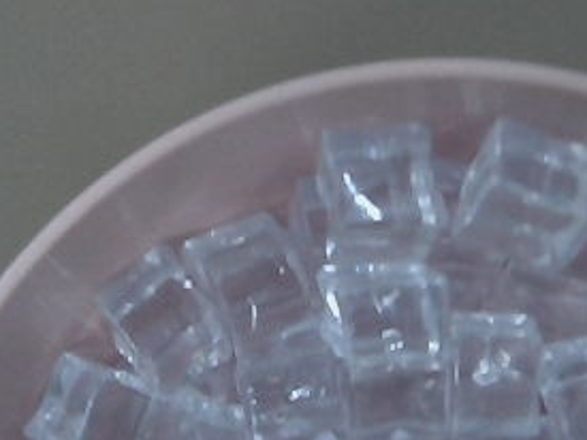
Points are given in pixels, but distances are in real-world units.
Judging from the image, how far is point column 156, row 242 from point column 39, row 430?
Answer:
4.5 centimetres
In this photo, does point column 378, row 161 lie less than 30 centimetres from the point the shot was taken from? Return a boolean.
Answer:
true
Is point column 139, row 265 out past 50 centimetres from the camera? Return a boolean.
Answer:
false
What's the range from the camera to point column 156, row 242?
Answer:
21.0 centimetres
Work out how far point column 139, row 265 is from point column 329, row 184.
Answer:
4.4 centimetres
